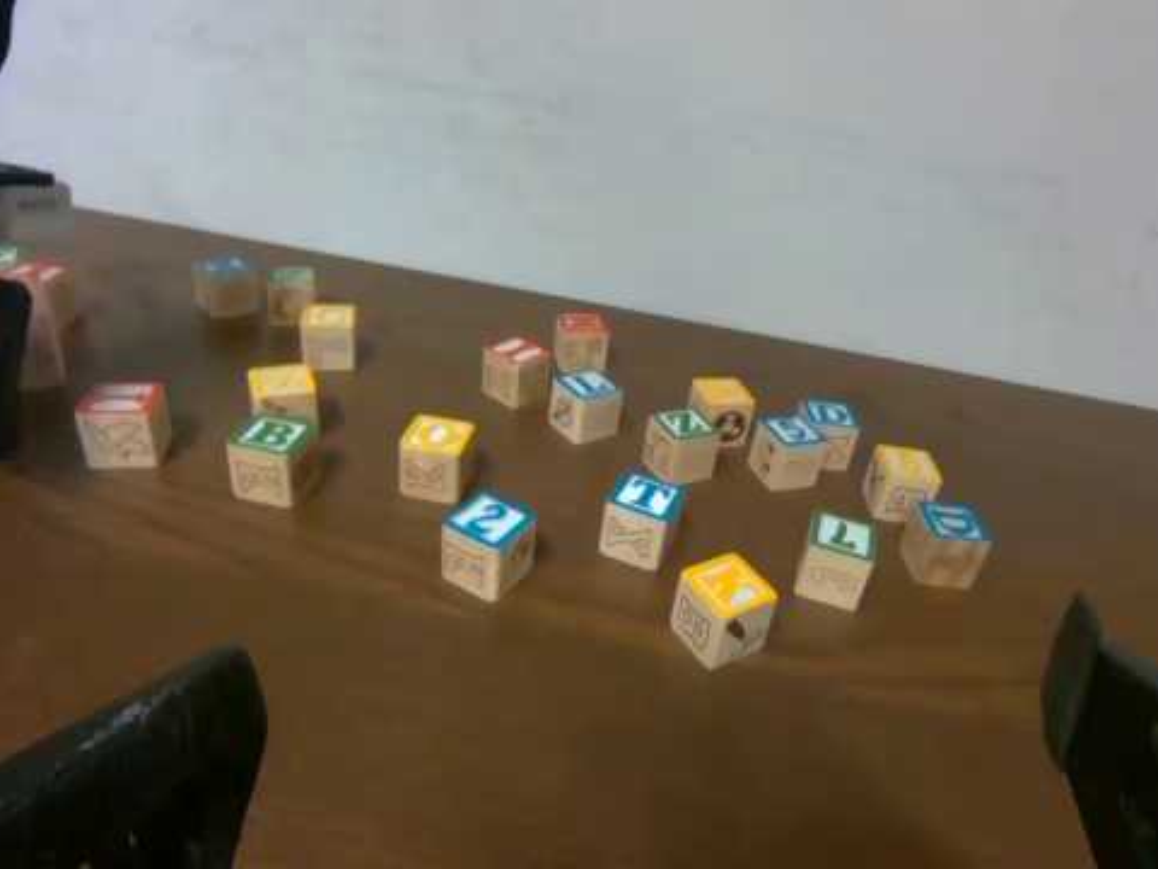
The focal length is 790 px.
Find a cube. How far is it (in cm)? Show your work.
Pixel: (640, 520)
Edges: (626, 560), (655, 478)
Span in the image = sqrt((655 - 626)**2 + (560 - 478)**2) = 87 px
Actual span ~ 4.0 cm
Depth = focal length * actual span / span in the image = 790 * 4.0 / 87 = 36.3 cm
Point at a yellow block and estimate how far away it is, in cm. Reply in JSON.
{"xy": [727, 580], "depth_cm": 31.5}
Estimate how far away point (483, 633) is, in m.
0.316
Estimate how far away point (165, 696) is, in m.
0.078
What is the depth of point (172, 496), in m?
0.359
